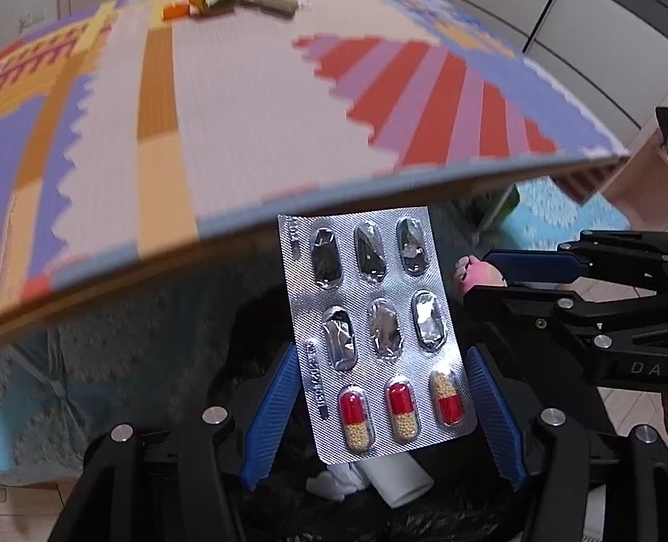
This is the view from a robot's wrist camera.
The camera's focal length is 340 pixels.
Q: Give me the range from the camera to the spot at (657, 345). Roughly is fine. Use a full sentence.
A: The camera sees the spot at (657, 345) at a depth of 8 cm.
Q: Check the photo: how much farther is the spot at (138, 386) than the spot at (155, 276)? Roughly is fine. Use a full sentence.
A: Along the optical axis, the spot at (138, 386) lies beyond the spot at (155, 276) by 17 cm.
Q: Which one's further back, the spot at (230, 53) or the spot at (175, 248)? Use a full sentence.
A: Between the spot at (175, 248) and the spot at (230, 53), the one that lies farther from the camera is the spot at (230, 53).
Q: Give me the direct distance from the spot at (175, 248) to the spot at (657, 345). Roughly is fine. Use a full sentence.
A: In the real scene, the spot at (175, 248) and the spot at (657, 345) are separated by 18 cm, point to point.
Q: If you measured from the camera, would the spot at (331, 392) or the spot at (237, 40) be closer? Use a full sentence.
A: Of the spot at (331, 392) and the spot at (237, 40), the shallower in depth is the spot at (331, 392).
